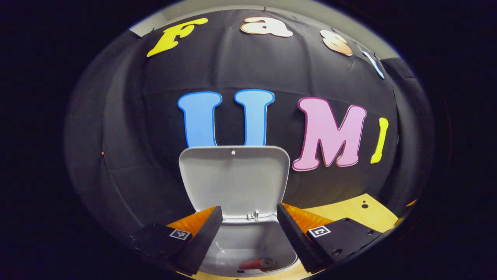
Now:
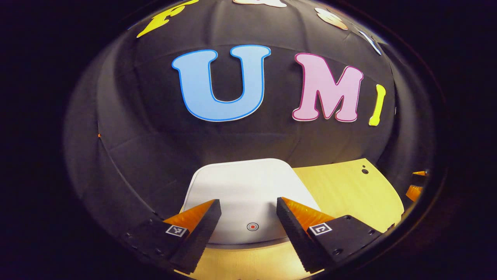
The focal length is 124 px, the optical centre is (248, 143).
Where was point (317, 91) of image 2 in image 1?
[319, 139]
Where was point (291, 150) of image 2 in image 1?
[291, 195]
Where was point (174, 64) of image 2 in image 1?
[180, 103]
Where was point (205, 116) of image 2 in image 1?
hidden
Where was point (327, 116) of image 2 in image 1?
[327, 164]
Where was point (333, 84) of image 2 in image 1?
[336, 130]
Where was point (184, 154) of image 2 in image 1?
[183, 191]
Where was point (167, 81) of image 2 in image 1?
[172, 120]
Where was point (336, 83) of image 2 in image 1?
[338, 128]
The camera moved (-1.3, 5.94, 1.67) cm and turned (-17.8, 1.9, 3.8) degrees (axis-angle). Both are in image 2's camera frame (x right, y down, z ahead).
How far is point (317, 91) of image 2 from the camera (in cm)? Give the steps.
In image 1: (319, 139)
Lens distortion: too large to triangulate
Depth ≈ 38.3 cm
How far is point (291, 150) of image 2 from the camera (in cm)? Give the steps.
In image 1: (291, 195)
Lens distortion: too large to triangulate
Depth ≈ 56.8 cm
